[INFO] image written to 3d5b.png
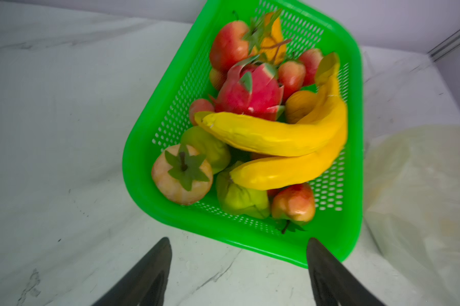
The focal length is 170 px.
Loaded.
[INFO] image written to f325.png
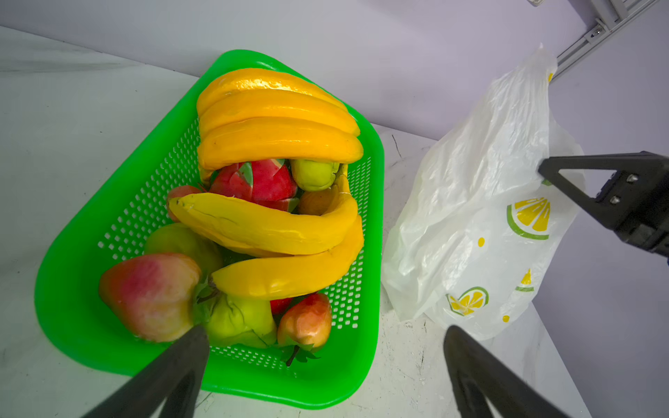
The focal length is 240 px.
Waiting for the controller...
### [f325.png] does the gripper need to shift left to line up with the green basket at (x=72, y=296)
yes

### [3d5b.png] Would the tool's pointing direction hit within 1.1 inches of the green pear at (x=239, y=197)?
no

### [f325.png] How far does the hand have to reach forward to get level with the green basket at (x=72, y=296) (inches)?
Around 2.1 inches forward.

